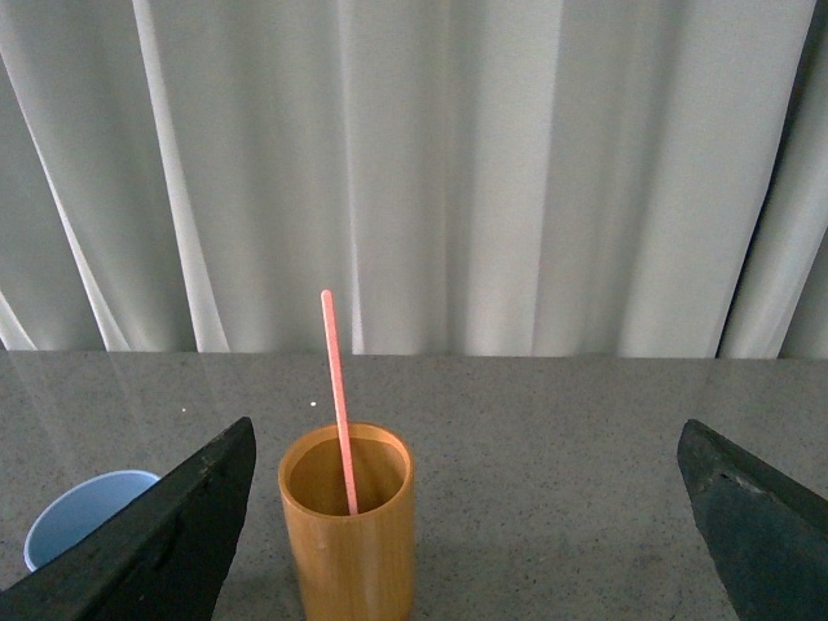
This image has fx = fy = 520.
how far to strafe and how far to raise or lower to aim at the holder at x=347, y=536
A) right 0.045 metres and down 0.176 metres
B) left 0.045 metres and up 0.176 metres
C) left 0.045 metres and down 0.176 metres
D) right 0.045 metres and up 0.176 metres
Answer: C)
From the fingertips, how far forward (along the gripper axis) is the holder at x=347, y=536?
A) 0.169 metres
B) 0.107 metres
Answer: B)
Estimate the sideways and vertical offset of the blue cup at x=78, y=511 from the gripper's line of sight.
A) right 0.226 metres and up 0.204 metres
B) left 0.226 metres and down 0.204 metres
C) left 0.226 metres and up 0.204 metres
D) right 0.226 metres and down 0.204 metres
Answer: B)
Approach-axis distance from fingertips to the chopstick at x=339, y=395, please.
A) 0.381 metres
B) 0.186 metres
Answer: B)
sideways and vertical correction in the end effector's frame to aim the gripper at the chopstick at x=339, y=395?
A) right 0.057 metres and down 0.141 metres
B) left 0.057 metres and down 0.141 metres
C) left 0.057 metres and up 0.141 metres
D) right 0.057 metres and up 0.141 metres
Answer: B)
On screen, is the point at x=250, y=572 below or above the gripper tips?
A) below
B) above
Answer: A)
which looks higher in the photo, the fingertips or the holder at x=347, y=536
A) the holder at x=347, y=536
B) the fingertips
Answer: B)
